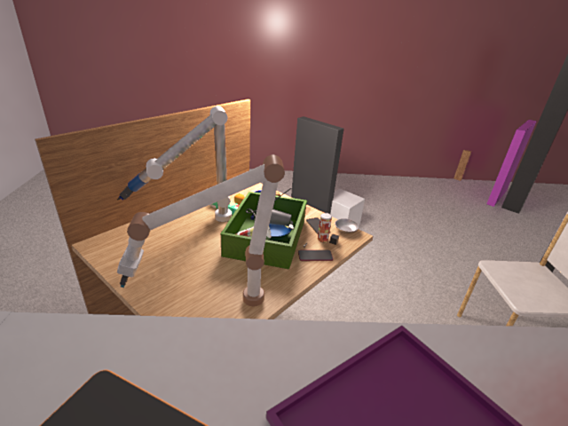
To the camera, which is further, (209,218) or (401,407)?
(209,218)

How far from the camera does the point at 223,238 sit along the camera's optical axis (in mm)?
1476

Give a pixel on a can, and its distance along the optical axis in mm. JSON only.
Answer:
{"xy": [324, 227], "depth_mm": 1620}

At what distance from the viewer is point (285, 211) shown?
1805 mm

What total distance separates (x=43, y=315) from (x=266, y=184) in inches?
28.86

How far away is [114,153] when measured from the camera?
1521 mm

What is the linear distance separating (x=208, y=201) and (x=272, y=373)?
755 mm

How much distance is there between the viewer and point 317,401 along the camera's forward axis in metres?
0.323

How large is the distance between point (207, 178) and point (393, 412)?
5.827ft

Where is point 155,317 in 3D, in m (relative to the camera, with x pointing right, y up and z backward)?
(-0.144, -0.117, -0.399)

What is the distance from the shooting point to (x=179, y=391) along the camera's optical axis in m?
0.326

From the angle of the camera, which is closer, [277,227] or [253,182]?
[253,182]

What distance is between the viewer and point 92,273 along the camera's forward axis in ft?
5.461

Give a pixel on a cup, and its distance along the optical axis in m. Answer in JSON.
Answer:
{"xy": [280, 218], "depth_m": 1.582}

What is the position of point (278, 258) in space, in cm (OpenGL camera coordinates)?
(-2.4, -18.9, -146.8)

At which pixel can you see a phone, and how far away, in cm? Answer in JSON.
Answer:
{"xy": [315, 256], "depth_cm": 156.1}

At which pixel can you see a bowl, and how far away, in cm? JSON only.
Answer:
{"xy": [346, 225], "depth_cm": 179.9}

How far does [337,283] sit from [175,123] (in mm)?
1611

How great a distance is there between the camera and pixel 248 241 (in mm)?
1458

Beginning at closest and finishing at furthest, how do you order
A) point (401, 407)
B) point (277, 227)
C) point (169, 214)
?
point (401, 407)
point (169, 214)
point (277, 227)

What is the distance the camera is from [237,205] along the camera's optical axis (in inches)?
72.15
